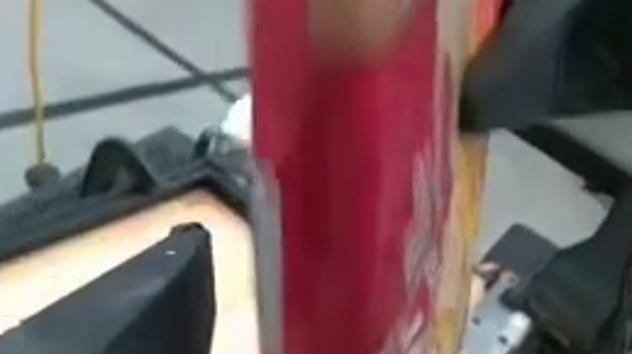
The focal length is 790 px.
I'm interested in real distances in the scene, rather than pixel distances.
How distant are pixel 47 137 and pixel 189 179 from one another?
163.9 centimetres

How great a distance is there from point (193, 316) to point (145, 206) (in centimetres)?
64.0

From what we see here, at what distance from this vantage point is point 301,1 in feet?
0.269

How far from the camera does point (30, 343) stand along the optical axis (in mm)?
75

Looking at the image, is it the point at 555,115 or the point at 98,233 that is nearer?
the point at 555,115

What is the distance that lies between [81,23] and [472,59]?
3000 millimetres

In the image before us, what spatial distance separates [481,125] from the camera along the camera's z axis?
0.153 metres

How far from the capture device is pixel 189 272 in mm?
94

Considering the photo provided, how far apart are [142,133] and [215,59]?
2.467ft

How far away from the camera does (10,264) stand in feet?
1.990

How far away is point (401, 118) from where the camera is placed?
94mm

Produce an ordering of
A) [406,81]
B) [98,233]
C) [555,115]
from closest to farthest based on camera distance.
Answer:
[406,81] < [555,115] < [98,233]

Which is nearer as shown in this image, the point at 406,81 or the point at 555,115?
the point at 406,81

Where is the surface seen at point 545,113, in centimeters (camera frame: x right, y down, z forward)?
(5.2, -1.4, 17.5)

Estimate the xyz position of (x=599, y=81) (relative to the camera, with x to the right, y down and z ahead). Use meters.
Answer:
(0.070, -0.024, 0.192)

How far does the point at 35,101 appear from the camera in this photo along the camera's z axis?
237.6cm

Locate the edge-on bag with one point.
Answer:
[367,155]

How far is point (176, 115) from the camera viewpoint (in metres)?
2.689
